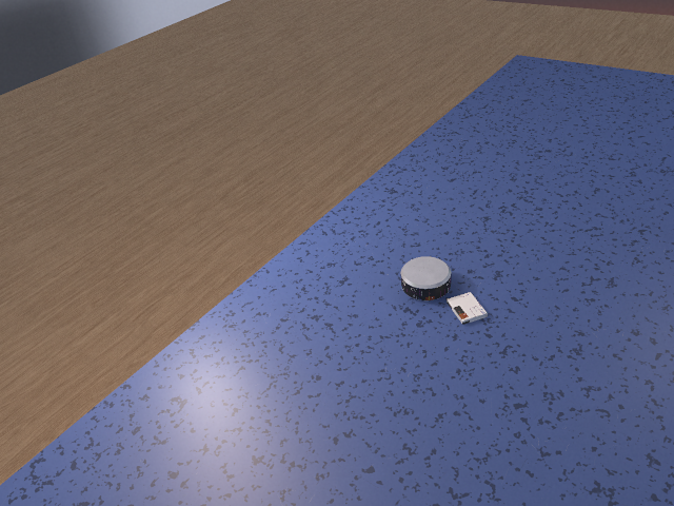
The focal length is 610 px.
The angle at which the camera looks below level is 37°.
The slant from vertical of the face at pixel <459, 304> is 89°.
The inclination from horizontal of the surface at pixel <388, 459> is 0°.
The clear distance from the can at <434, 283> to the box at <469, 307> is 13 millimetres.
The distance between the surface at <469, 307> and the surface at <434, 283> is 68 millimetres.
